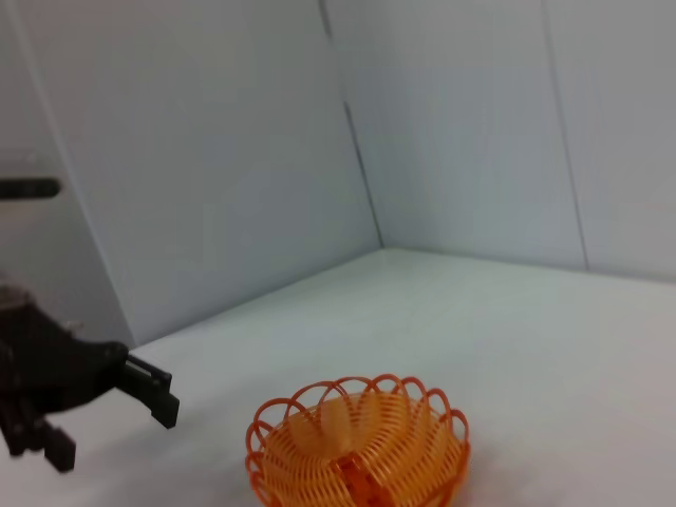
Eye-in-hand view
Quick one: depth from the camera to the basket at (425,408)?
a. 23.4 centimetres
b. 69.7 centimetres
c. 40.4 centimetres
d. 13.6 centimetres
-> c
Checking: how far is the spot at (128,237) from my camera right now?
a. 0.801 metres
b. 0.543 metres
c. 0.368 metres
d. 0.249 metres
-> a
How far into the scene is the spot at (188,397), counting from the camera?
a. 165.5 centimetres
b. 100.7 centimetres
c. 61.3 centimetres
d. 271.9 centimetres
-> c
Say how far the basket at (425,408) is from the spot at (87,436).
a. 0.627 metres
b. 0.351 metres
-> b
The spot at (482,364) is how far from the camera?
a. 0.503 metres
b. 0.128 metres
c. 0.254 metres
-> a
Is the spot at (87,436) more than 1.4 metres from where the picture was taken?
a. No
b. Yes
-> a
